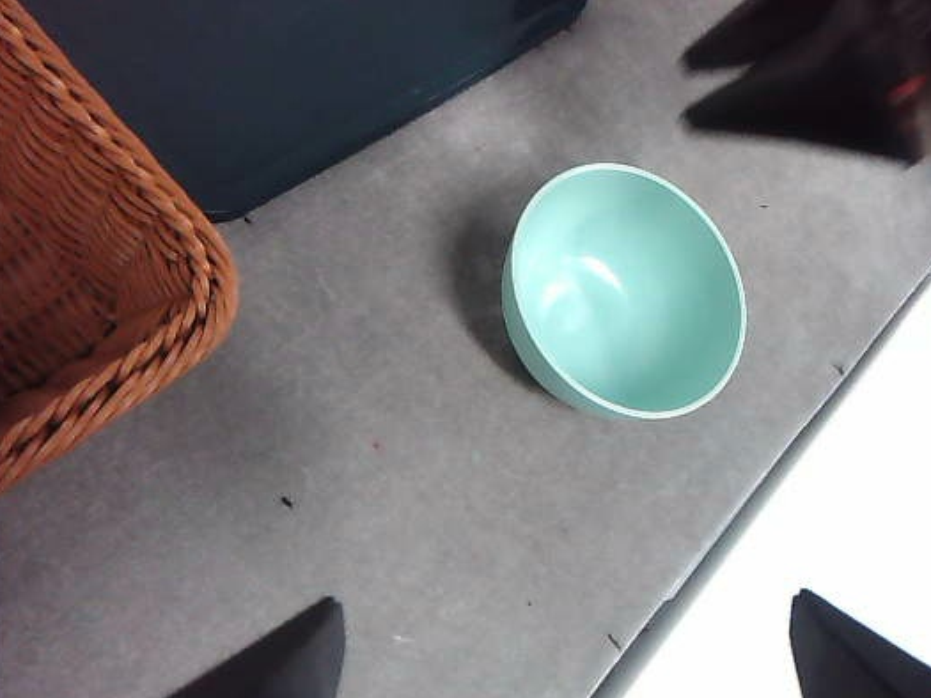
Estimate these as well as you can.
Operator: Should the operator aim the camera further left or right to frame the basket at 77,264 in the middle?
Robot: left
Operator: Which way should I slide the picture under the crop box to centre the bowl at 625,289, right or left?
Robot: left
